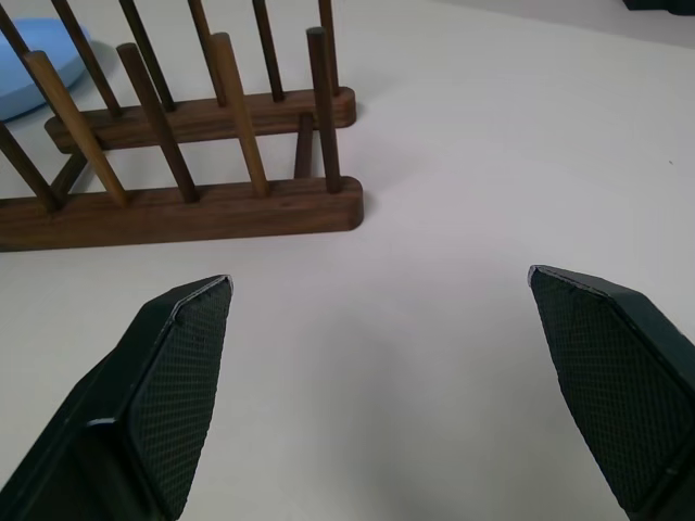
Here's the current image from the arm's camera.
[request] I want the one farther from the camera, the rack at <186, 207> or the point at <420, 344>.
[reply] rack at <186, 207>
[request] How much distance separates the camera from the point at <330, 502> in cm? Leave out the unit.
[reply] 14.0
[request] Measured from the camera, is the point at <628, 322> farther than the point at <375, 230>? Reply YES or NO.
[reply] NO
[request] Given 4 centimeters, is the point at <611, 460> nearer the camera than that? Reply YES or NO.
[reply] NO
